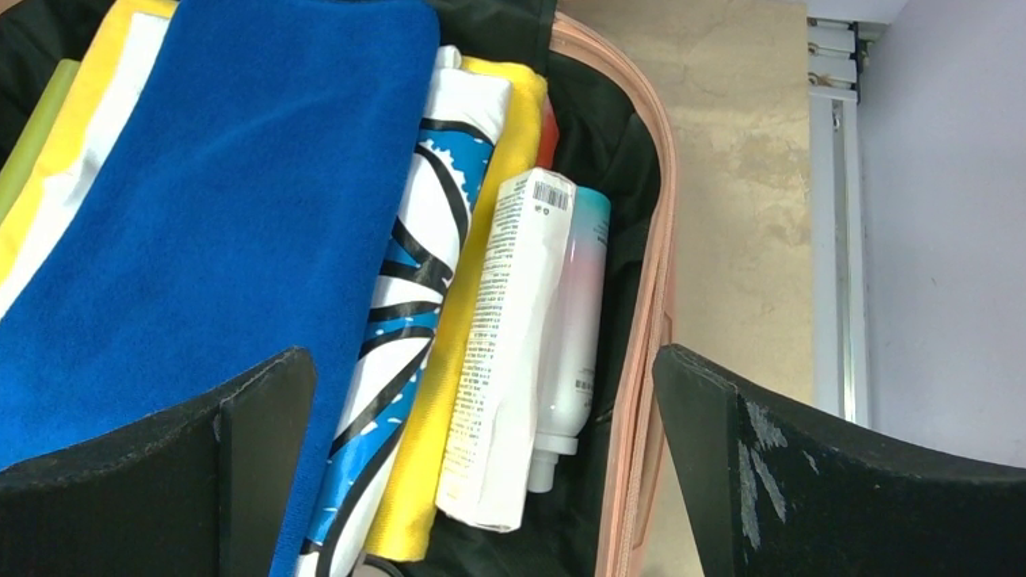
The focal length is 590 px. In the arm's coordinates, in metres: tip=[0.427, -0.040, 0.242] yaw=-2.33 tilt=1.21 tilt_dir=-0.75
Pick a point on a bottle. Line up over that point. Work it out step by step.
Bottle: at (567, 366)
Where the gripper would land: (487, 468)
Offset right in the image ≈ 0.039 m
Offset up in the image ≈ 0.049 m
Image right, in the arm's axes = (cos(yaw), sin(yaw)) = (cos(-2.33), sin(-2.33)) = (-0.688, -0.725)
Image up, in the arm's axes = (-sin(yaw), cos(yaw)) = (0.725, -0.688)
Move = offset right × image right + offset up × image up = 0.039 × (-0.688, -0.725) + 0.049 × (0.725, -0.688) = (0.009, -0.062) m
Target = tip + move = (0.427, -0.040) + (0.009, -0.062) = (0.436, -0.102) m
Distance to move = √(0.009² + (-0.062)²) = 0.063 m
Lined up to begin with (within 0.02 m)? 0.063 ≥ 0.02, so no
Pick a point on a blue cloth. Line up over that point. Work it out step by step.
Blue cloth: at (208, 271)
Where the gripper would land: (487, 468)
Offset right in the image ≈ -0.128 m
Offset up in the image ≈ 0.083 m
Image right, in the arm's axes = (cos(yaw), sin(yaw)) = (cos(-2.33), sin(-2.33)) = (-0.688, -0.725)
Image up, in the arm's axes = (-sin(yaw), cos(yaw)) = (0.725, -0.688)
Move = offset right × image right + offset up × image up = -0.128 × (-0.688, -0.725) + 0.083 × (0.725, -0.688) = (0.148, 0.036) m
Target = tip + move = (0.427, -0.040) + (0.148, 0.036) = (0.575, -0.004) m
Distance to move = √(0.148² + 0.036²) = 0.152 m
Lined up to begin with (within 0.02 m)? 0.152 ≥ 0.02, so no
